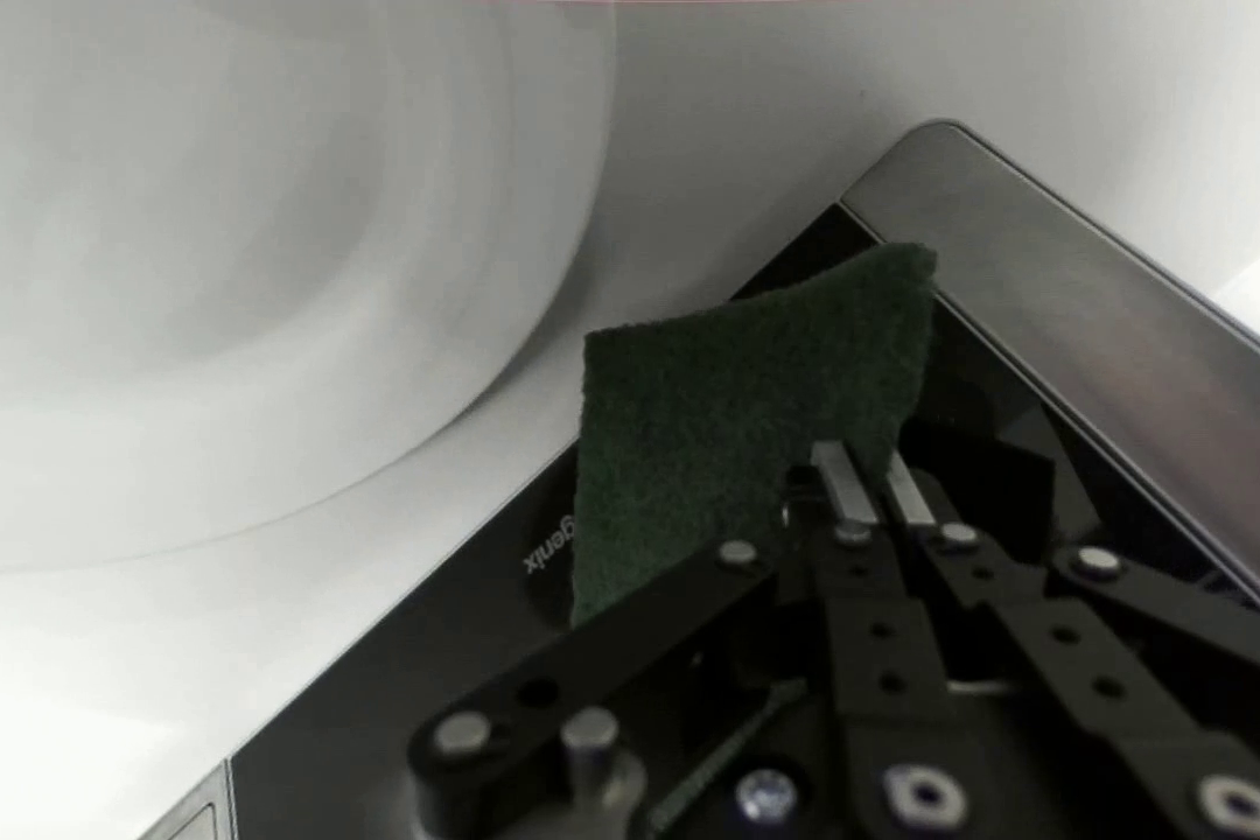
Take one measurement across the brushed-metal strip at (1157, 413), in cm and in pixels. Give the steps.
True size ≈ 4.0 cm
Endpoints: (1120, 466), (1227, 317)
Size in pixels = √((1227 − 1120)² + (466 − 317)²) = 183 px
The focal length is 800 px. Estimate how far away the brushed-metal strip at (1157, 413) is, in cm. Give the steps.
Distance = focal length × true size / size in pixels = 800 × 4.0 / 183 = 17.5 cm
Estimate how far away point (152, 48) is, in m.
0.158
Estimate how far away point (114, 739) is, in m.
0.306
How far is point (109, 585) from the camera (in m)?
0.254
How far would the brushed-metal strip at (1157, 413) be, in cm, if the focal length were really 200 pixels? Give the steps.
Distance = focal length × true size / size in pixels = 200 × 4.0 / 183 = 4.4 cm
